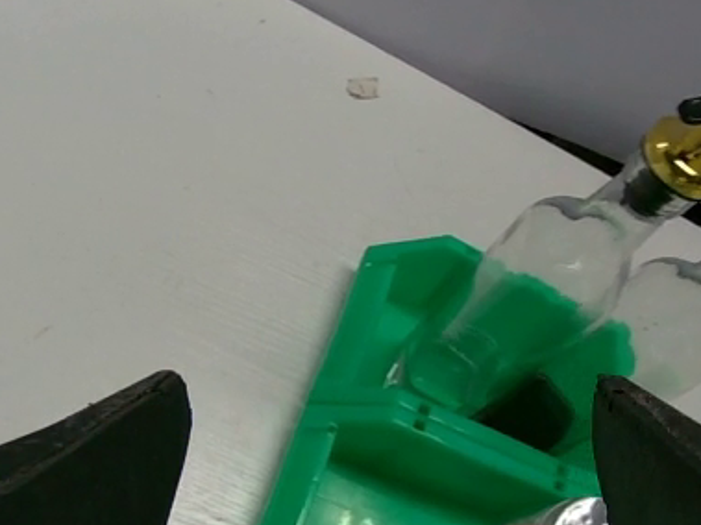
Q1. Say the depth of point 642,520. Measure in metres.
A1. about 0.109 metres

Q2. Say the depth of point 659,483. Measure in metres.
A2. about 0.102 metres

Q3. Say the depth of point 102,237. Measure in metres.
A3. about 0.468 metres

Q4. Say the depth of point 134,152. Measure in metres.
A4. about 0.504 metres

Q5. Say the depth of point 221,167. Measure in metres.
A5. about 0.519 metres

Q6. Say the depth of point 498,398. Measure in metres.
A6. about 0.434 metres

